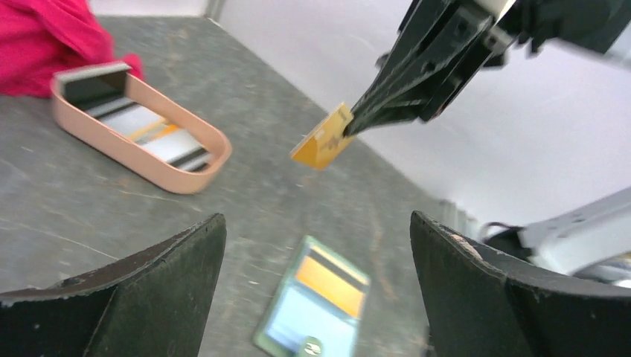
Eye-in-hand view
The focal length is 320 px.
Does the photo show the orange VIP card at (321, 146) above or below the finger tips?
The orange VIP card at (321, 146) appears above the finger tips in the photo.
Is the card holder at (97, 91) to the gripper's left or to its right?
Relative to my fingers, the card holder at (97, 91) is on my left.
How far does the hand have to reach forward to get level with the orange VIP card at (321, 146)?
Looking down the gripper's axis, the fingertips are behind the orange VIP card at (321, 146) by 92mm.
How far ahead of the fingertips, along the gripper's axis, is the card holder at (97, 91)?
Looking down the gripper's axis, the fingertips are behind the card holder at (97, 91) by 239mm.
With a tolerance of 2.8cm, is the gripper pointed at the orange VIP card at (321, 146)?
Nope
